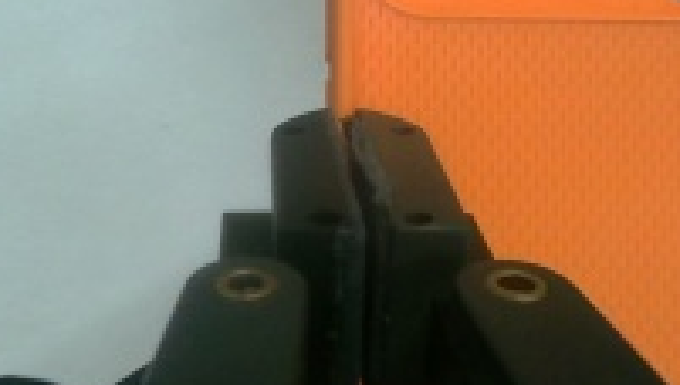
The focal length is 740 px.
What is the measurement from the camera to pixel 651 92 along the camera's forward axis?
111 mm

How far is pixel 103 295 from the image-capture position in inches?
7.87

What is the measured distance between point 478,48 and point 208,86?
0.140m

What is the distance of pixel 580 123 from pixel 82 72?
165 millimetres

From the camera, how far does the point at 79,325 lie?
0.195 m

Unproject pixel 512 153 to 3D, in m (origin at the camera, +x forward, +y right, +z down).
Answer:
(0.108, 0.025, -0.005)

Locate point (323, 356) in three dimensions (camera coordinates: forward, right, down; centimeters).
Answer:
(7.7, -0.2, 1.7)

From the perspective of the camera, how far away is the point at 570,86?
0.110 meters

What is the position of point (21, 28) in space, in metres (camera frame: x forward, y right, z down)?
(0.226, -0.099, -0.051)

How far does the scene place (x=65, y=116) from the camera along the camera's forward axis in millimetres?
218

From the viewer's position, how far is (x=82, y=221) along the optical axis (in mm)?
207

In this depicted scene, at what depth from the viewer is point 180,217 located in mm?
214

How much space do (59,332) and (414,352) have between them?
146mm

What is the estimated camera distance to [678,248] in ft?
0.361

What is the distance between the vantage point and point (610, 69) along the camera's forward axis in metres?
0.111

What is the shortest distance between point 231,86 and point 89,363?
9.7 cm
